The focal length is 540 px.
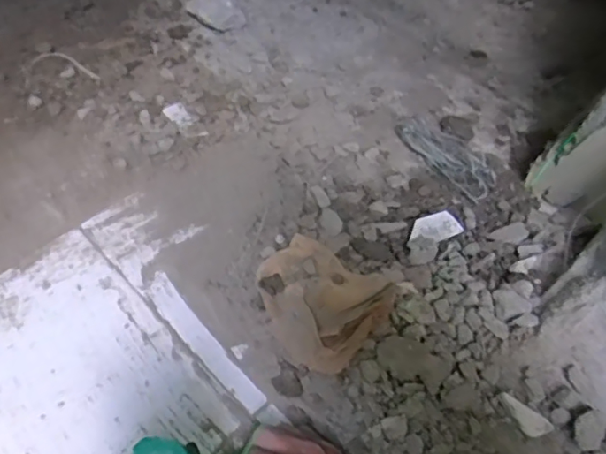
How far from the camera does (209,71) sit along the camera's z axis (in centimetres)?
84.6

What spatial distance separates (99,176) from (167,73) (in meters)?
0.233

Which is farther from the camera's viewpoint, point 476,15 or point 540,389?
point 476,15

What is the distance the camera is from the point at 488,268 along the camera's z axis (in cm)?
62.3

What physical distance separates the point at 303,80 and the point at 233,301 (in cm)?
40.4

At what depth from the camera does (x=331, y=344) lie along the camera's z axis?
54.8 cm

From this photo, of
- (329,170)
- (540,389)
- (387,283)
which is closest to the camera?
(540,389)

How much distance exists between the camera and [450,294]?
23.63 inches

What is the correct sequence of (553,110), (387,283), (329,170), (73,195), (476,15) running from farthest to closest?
(476,15) > (553,110) > (329,170) > (73,195) > (387,283)

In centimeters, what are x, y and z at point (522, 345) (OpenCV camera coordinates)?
(22.0, 12.0, 56.1)

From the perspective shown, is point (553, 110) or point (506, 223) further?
point (553, 110)

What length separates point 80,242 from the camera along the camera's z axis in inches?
24.50

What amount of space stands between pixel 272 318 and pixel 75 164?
0.339 m

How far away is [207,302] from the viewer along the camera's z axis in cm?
58.4

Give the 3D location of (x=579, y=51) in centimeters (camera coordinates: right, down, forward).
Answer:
(52.7, -33.7, 107.2)

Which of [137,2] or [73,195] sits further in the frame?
[137,2]

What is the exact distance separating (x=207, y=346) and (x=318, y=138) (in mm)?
338

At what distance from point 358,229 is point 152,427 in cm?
31.7

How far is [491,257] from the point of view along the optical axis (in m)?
0.632

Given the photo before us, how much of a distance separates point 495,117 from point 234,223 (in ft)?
1.536

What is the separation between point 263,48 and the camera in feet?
2.912

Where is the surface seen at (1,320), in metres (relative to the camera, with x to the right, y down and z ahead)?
(-0.319, 0.099, 0.554)

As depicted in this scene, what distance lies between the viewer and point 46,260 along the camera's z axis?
23.84 inches
